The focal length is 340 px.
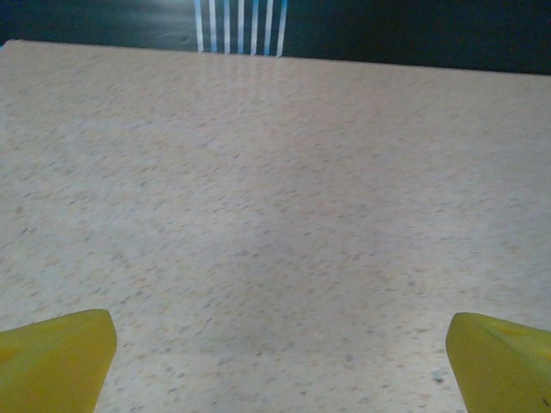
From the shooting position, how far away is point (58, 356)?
7.2 centimetres

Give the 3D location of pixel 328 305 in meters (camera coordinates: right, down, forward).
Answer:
(0.042, 0.078, 0.262)

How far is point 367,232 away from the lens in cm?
30.8

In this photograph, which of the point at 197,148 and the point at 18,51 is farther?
the point at 18,51

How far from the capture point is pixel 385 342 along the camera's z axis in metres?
0.249

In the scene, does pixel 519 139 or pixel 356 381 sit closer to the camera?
pixel 356 381

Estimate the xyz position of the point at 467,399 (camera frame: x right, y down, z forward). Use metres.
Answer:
(0.050, 0.051, 0.087)

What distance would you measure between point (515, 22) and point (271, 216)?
0.453 m

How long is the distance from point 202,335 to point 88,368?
6.48 inches

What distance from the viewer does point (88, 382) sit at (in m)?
0.084

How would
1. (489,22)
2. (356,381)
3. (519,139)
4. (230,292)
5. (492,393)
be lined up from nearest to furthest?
(492,393)
(356,381)
(230,292)
(519,139)
(489,22)

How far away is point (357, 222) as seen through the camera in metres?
0.314

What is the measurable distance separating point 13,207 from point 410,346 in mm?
348

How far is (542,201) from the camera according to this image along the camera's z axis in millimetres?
353

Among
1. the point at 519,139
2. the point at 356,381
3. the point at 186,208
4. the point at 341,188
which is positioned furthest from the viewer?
the point at 519,139

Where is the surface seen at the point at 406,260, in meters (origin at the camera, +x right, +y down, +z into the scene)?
(0.116, 0.048, 0.294)

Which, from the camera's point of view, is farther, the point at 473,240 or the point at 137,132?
the point at 137,132

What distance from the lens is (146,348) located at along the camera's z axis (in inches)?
9.11

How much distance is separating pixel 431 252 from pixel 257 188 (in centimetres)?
17.1

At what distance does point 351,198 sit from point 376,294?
0.327 ft

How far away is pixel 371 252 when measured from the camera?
11.64 inches

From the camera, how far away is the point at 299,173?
13.58 inches

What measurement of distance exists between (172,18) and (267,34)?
0.414 feet
